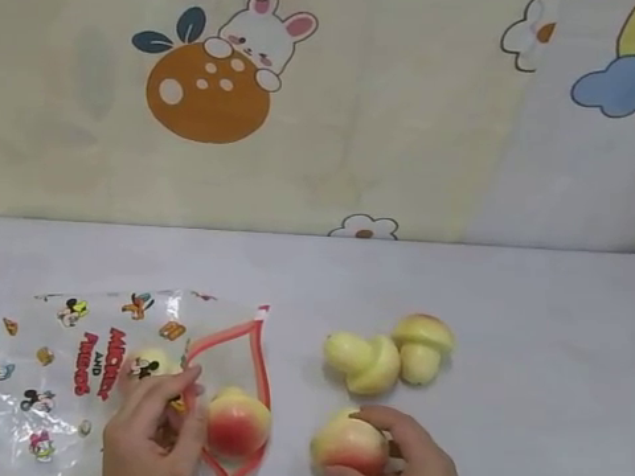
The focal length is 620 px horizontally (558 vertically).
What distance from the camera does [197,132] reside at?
679 millimetres

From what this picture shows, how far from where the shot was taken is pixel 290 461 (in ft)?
1.887

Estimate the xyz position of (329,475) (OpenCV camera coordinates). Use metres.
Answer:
(0.008, 0.218, 0.520)

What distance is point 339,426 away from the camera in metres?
0.550

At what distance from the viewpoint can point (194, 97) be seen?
646 millimetres

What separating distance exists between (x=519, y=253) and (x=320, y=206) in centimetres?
28.0

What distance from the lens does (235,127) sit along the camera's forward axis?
0.670 metres

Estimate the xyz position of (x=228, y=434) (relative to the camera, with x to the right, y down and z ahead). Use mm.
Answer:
(-76, 185, 524)

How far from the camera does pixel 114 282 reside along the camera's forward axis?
2.308 feet

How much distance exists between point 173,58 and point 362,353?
0.380 m

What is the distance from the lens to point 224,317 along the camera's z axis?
591 millimetres

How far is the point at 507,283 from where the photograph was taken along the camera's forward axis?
776mm

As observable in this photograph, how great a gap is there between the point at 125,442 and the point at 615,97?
1.985 ft

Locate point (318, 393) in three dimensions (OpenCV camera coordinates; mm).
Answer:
(0, 171, 620)

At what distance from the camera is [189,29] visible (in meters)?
0.588

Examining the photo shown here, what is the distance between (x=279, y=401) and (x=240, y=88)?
35.4 cm

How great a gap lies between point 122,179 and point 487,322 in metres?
0.462
